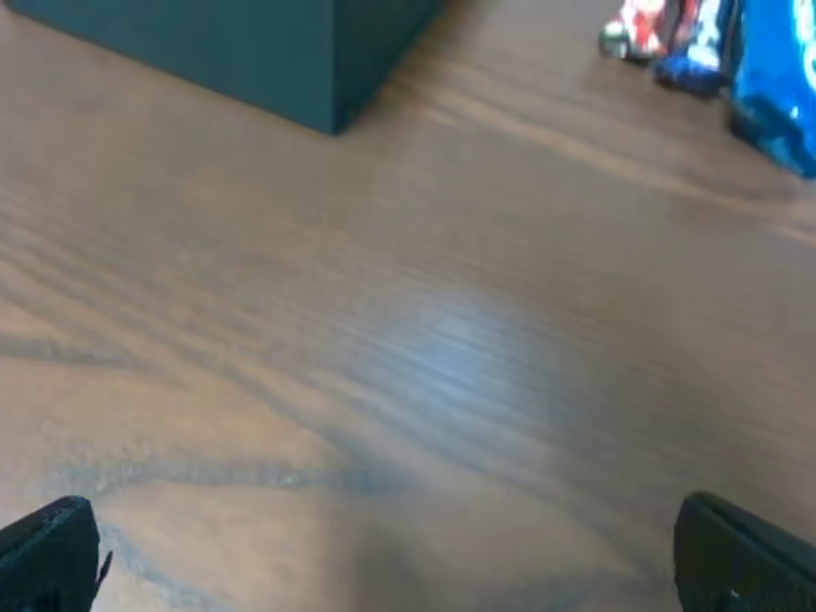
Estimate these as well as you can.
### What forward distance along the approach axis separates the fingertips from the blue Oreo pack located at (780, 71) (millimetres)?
234 millimetres

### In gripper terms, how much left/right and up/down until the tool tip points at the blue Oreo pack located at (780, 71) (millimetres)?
right 191 millimetres, then up 65 millimetres

